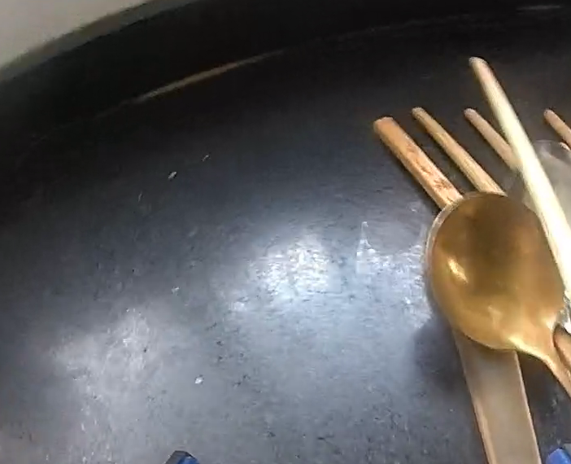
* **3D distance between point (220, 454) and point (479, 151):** 138 mm
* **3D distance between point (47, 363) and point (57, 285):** 30 mm
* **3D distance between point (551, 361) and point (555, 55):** 176 mm
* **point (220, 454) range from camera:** 121 mm
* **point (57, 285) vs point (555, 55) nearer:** Point (57, 285)
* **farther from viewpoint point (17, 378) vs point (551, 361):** Point (17, 378)
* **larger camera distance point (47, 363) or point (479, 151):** Point (479, 151)
